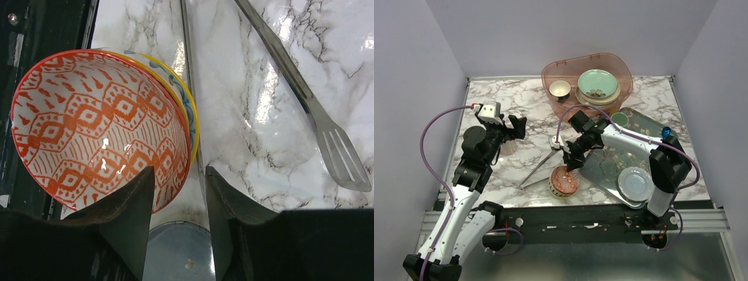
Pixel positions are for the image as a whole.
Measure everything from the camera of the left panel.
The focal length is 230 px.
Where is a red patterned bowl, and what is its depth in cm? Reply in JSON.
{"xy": [100, 135], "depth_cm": 18.9}
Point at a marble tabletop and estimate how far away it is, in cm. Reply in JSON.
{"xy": [274, 99], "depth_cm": 21.1}
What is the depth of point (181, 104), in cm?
13.5
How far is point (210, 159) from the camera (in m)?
0.224
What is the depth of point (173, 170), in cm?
16.4
